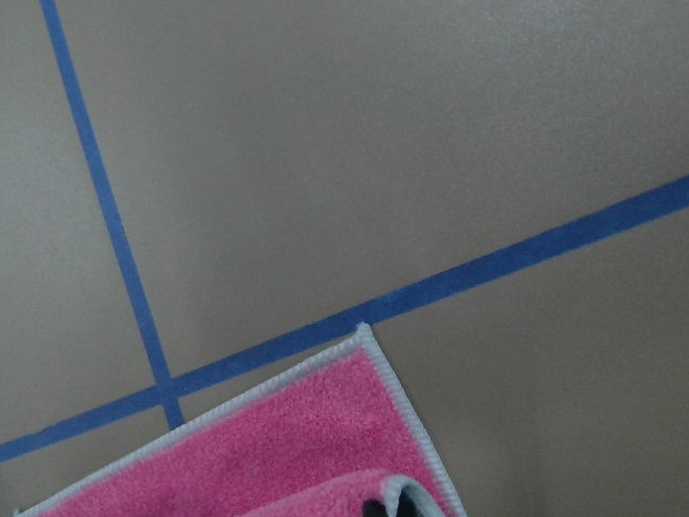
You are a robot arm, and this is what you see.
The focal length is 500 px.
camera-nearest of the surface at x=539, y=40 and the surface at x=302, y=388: The surface at x=539, y=40
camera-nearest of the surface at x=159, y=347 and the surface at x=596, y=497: The surface at x=596, y=497
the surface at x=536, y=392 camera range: 0.190m
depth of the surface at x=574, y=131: 0.187m
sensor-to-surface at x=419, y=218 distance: 0.208m
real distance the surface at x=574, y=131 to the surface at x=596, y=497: 0.134m
